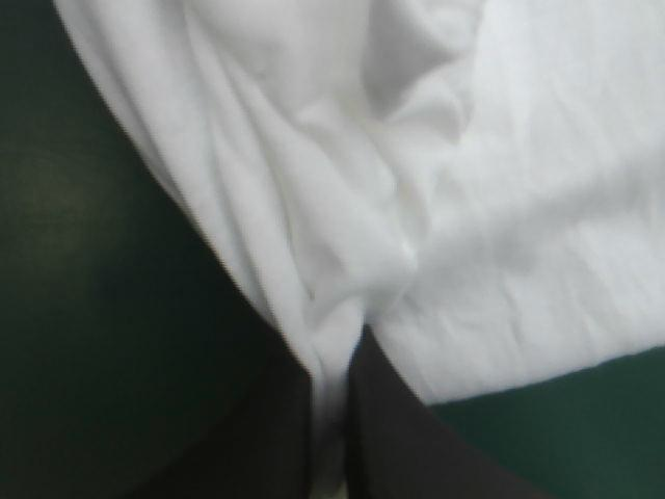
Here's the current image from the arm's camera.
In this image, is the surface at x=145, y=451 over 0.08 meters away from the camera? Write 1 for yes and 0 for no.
1
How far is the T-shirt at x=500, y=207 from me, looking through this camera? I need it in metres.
roughly 0.104 meters
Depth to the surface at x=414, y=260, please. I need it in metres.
roughly 0.104 meters
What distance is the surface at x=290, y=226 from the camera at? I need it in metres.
roughly 0.101 meters
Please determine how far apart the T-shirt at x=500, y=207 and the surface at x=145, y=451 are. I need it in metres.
roughly 0.095 meters
